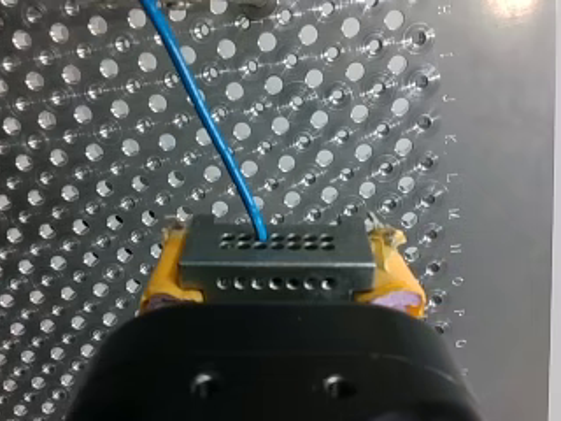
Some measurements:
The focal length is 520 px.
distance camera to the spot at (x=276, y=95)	26.4cm
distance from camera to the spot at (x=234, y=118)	26.9cm
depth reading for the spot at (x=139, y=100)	26.9cm
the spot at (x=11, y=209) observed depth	29.5cm
